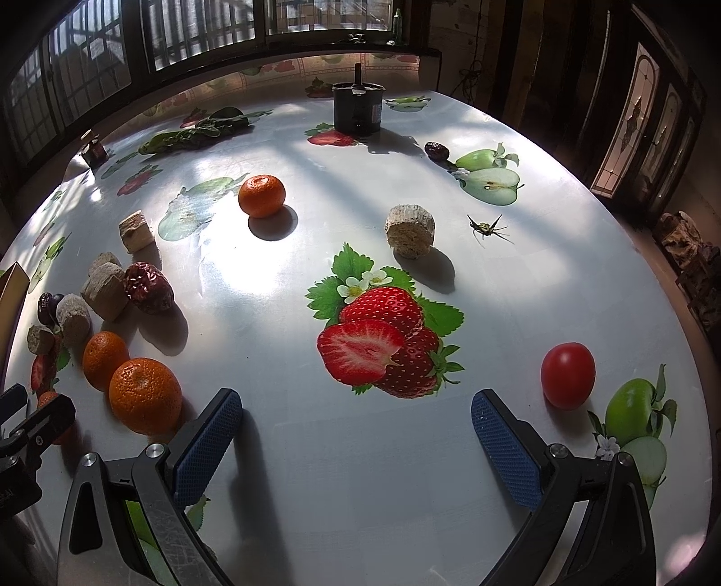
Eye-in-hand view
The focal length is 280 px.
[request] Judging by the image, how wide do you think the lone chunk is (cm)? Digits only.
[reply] 2.7
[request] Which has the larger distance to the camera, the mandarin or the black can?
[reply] black can
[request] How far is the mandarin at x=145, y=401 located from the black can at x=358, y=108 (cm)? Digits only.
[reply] 32.3
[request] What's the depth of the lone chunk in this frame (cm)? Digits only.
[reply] 14.3
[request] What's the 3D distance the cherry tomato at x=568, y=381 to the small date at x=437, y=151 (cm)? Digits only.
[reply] 23.2
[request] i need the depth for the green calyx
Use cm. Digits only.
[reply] 17.7
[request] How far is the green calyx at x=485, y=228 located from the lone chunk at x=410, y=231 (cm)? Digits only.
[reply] 7.4
